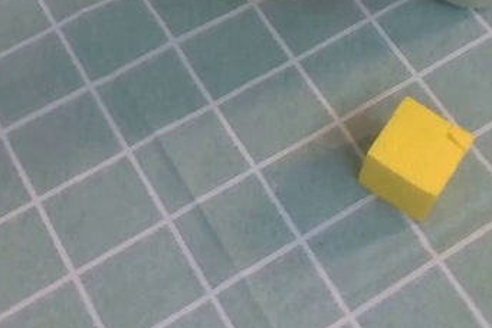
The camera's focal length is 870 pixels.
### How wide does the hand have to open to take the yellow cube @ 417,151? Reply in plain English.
Somewhere near 0.034 m.

